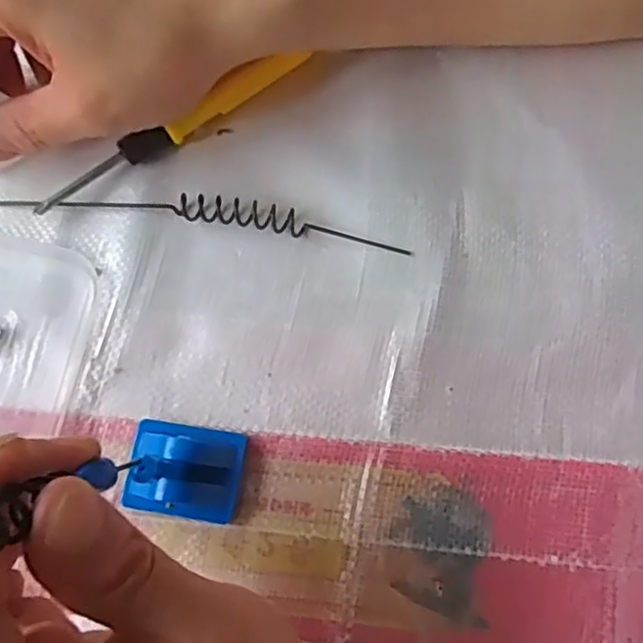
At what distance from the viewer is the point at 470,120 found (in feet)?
0.950

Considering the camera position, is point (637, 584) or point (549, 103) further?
point (549, 103)

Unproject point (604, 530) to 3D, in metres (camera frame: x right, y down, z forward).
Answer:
(0.107, 0.078, 0.245)

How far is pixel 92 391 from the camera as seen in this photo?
0.279 metres

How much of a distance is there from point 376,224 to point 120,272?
0.371ft

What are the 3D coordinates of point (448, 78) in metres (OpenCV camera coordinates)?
(0.059, -0.112, 0.295)

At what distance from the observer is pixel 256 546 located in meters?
0.257

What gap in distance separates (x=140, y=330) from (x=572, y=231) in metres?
0.189

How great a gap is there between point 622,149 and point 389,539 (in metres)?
0.194

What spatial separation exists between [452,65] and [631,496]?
7.82 inches

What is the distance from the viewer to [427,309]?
10.72 inches

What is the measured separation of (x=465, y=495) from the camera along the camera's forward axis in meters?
0.253

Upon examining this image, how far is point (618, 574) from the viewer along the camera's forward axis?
242 millimetres

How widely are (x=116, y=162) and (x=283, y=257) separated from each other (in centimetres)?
8.7

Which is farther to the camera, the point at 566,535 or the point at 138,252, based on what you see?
the point at 138,252

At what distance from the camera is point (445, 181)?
0.934 feet

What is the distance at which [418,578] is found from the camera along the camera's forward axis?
0.250 meters

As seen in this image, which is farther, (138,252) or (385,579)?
(138,252)

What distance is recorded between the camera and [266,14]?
24.4 centimetres

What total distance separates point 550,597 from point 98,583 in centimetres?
16.5

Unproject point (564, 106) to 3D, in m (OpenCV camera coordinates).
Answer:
(0.110, -0.098, 0.289)
